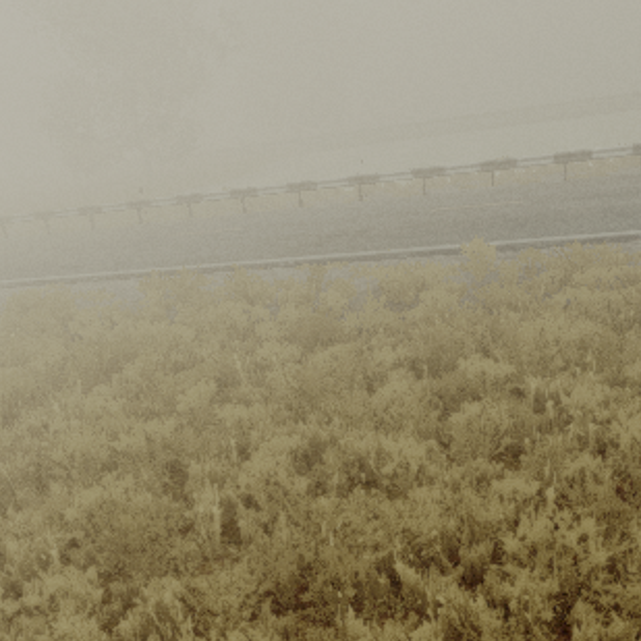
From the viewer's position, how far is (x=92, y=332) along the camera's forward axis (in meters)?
10.8

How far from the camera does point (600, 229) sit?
13.0m

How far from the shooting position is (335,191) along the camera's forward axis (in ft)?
76.7

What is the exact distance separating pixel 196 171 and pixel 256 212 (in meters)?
21.9

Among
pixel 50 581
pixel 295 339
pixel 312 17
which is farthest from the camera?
pixel 312 17

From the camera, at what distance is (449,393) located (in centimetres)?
706

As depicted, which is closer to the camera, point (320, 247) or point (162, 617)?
point (162, 617)

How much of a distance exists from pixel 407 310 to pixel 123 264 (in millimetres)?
8569

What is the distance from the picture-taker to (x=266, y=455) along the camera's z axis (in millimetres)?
6141

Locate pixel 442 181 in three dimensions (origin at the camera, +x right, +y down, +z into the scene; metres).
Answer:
(4.13, -4.75, 22.96)

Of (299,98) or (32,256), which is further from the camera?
(299,98)

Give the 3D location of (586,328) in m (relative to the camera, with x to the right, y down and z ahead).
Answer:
(3.13, 0.10, 8.02)

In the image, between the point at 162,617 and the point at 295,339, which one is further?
the point at 295,339

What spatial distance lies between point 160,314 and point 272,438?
18.6 ft

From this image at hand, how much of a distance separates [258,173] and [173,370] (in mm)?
32907

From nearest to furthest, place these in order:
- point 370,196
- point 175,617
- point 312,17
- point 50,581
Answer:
point 175,617 < point 50,581 < point 370,196 < point 312,17

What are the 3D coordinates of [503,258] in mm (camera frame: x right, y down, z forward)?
(3405, -1171, 12673)

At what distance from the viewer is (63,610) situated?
179 inches

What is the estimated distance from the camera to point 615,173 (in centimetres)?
2028
